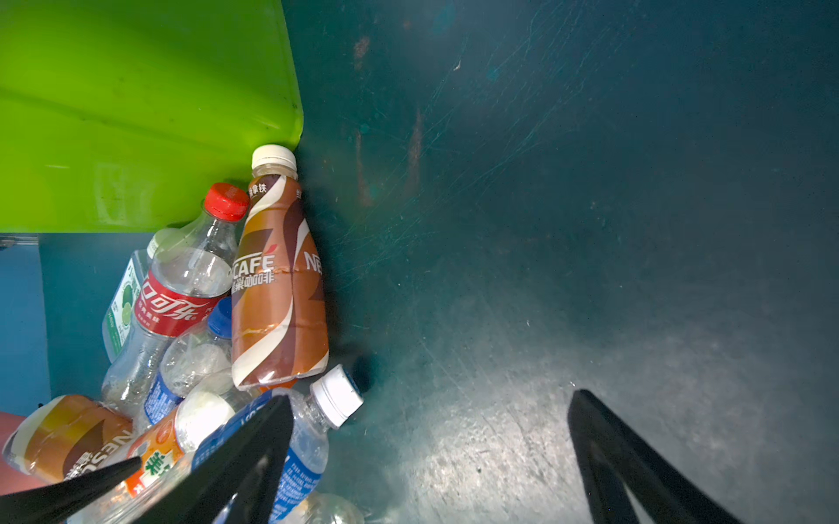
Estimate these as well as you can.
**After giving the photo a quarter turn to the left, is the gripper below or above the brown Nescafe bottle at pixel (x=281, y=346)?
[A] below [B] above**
B

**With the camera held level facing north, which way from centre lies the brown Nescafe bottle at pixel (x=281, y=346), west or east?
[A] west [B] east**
A

